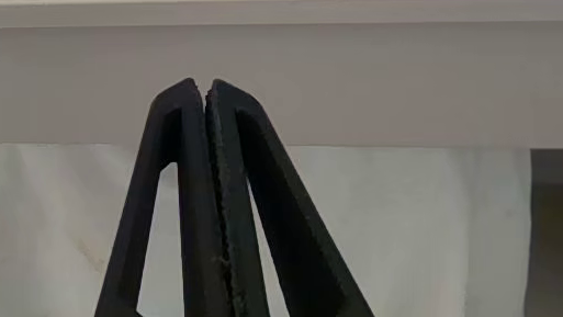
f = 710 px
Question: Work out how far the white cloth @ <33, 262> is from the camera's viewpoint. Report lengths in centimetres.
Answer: 61.7

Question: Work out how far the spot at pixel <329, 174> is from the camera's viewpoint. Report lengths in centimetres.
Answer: 55.7

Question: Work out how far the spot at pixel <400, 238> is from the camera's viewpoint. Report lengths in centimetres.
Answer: 60.7

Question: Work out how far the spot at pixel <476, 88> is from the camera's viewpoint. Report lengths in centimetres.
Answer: 38.6

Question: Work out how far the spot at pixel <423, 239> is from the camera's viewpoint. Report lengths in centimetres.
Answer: 60.6

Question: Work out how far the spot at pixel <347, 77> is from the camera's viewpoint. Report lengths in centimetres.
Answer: 37.3

